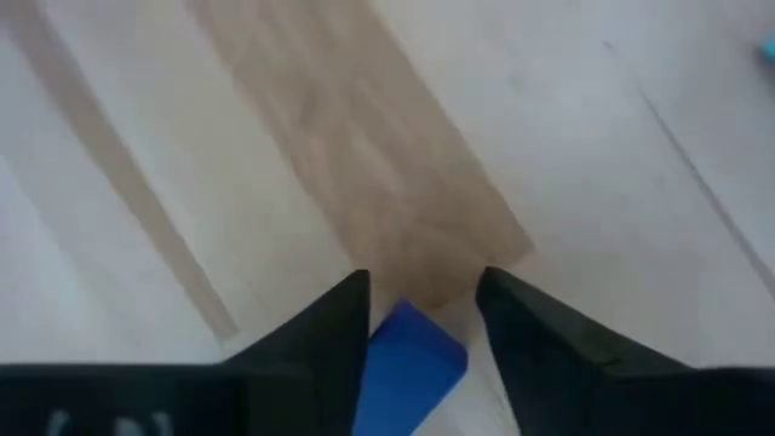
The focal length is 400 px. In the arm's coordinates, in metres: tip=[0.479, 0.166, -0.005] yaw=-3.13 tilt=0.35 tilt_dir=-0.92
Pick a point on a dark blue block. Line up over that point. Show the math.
Dark blue block: at (412, 356)
Going straight down, the gripper lands at: (431, 288)
Gap right in the image ≈ -0.002 m
Gap up in the image ≈ -0.014 m
Image right, in the arm's axes = (cos(yaw), sin(yaw)) = (cos(-3.13), sin(-3.13)) = (-1.000, -0.012)
Image up, in the arm's axes = (-sin(yaw), cos(yaw)) = (0.012, -1.000)
Move = gap right · image right + gap up · image up = -0.002 · (-1.000, -0.012) + (-0.014) · (0.012, -1.000) = (0.002, 0.014) m
Goal = tip + move = (0.479, 0.166) + (0.002, 0.014) = (0.481, 0.180) m
Distance to move = √(0.002² + 0.014²) = 0.014 m
Lined up before the move (within 0.02 m)? 0.014 < 0.02, so yes
